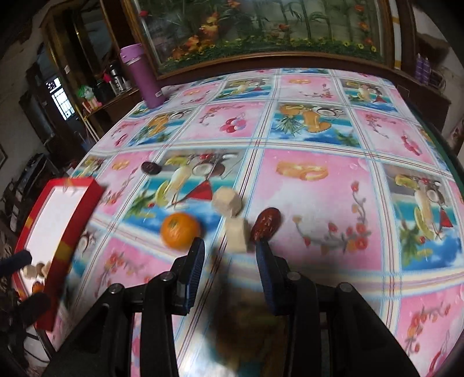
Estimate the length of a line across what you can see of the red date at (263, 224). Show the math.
Physical size ≈ 1.9 cm
Edges: (255, 220), (277, 231)
Size in the image = √((277 - 255)² + (231 - 220)²) = 25 px
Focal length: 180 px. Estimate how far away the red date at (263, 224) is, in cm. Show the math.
Depth = focal length · physical size / size in the image = 180 · 1.9 / 25 = 13.7 cm
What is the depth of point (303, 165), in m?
0.174
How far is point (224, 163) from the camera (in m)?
0.202
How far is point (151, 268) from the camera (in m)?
0.139
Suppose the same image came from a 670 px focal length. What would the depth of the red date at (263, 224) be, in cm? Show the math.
Depth = focal length · physical size / size in the image = 670 · 1.9 / 25 = 50.9 cm
